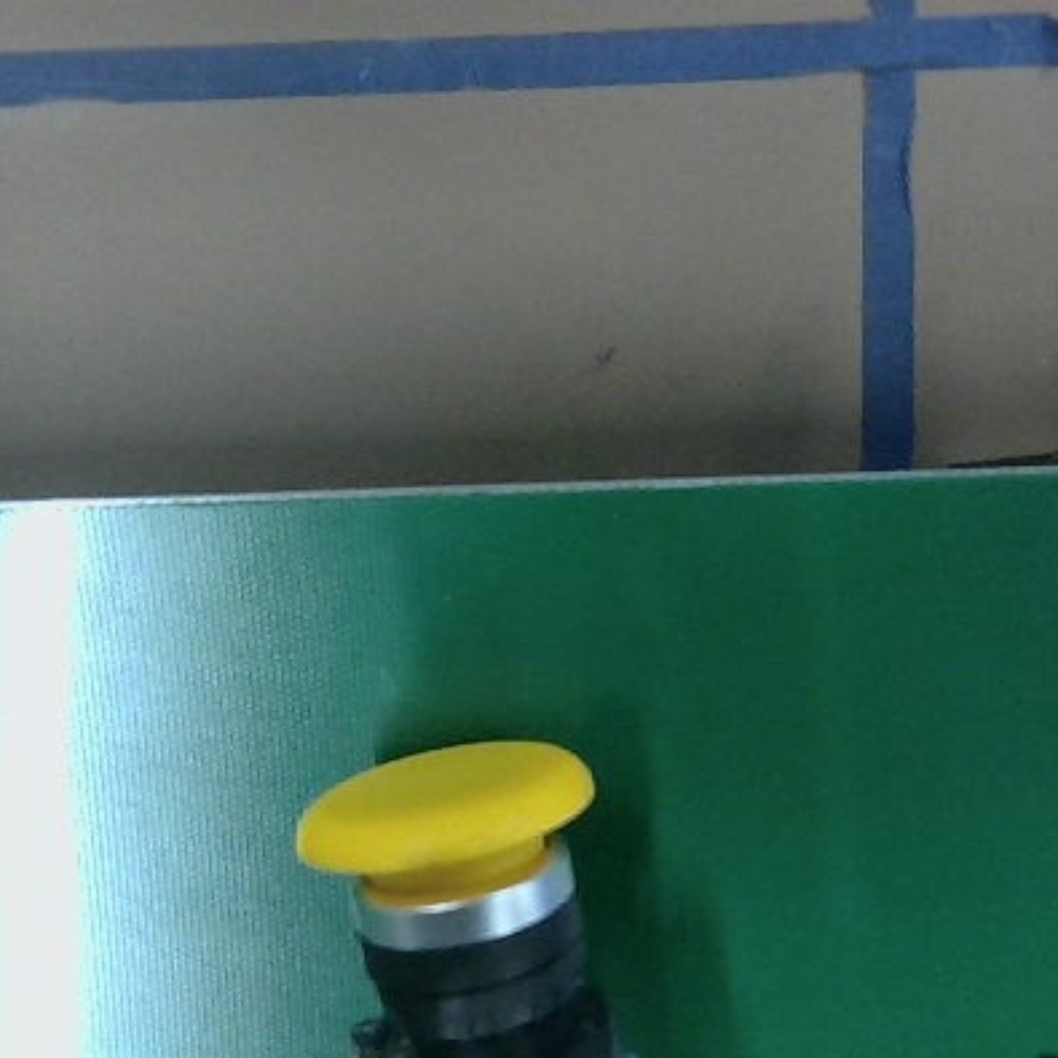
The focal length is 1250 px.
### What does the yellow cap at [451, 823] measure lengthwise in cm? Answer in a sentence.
Tip to tip, the yellow cap at [451, 823] measures about 4.0 cm.

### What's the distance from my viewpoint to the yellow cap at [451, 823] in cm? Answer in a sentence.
From the viewpoint of this photo, the yellow cap at [451, 823] is 16.1 cm away.

